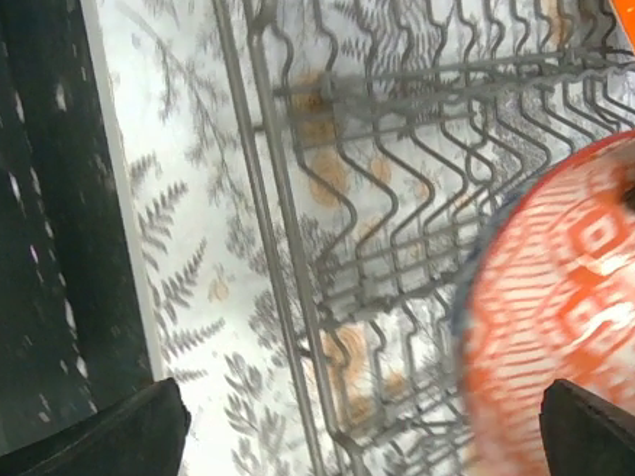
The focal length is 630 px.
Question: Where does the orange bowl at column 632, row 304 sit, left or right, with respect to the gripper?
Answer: Right.

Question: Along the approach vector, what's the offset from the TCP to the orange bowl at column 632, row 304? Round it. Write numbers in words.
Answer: Six centimetres.

